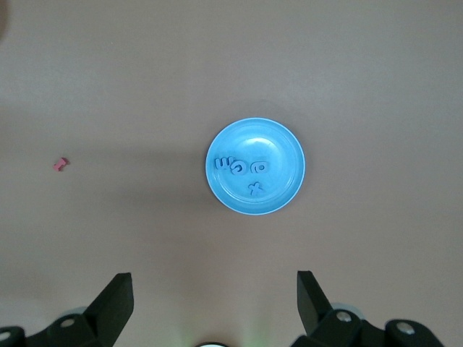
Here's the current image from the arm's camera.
The end effector points straight at the blue plate @ (255, 159) after shifting 0.060 m to the right and 0.043 m up.
The z-distance from the camera to the blue plate @ (255, 159) is 0.577 m.
